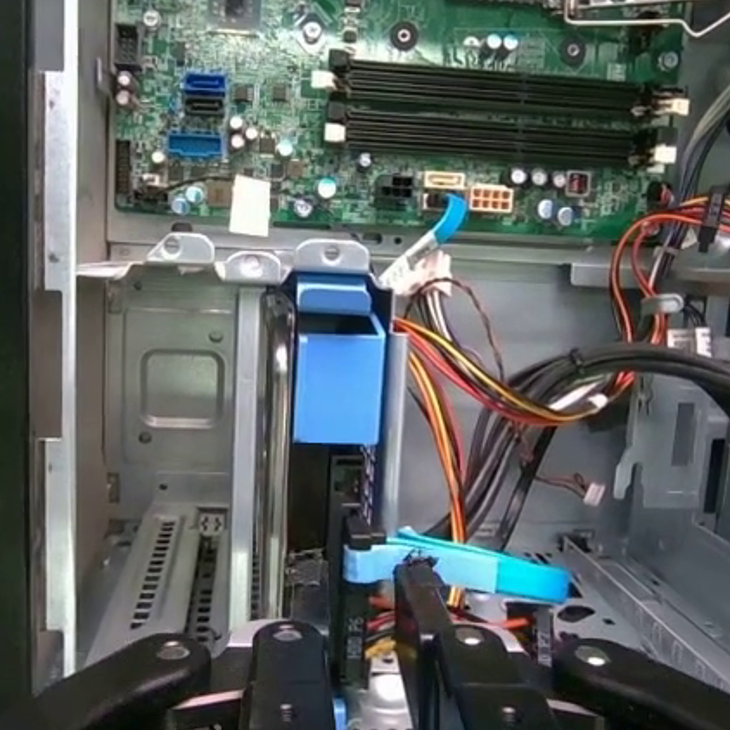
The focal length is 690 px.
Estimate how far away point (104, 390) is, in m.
0.32
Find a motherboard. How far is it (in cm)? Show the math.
Pixel: (367, 68)
Opposite edges: (116, 78), (675, 78)
Apparent size = 675 − 116 = 559 px
Physical size ≈ 24.8 cm
Distance = focal length × physical size / apparent size = 690 × 24.8 / 559 = 30.6 cm
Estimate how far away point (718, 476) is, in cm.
33.6
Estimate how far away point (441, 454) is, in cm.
25.7
